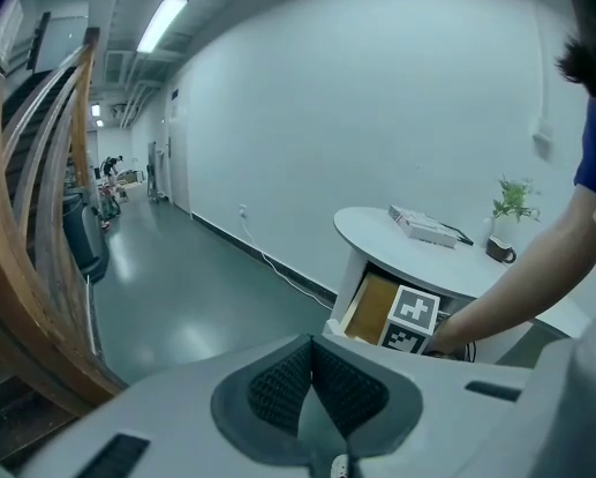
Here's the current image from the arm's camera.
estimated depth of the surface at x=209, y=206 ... 188.0cm
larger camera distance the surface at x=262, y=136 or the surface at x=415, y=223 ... The surface at x=262, y=136
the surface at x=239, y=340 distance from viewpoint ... 85.8cm
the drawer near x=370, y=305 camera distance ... 49.6cm
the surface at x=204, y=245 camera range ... 170.0cm
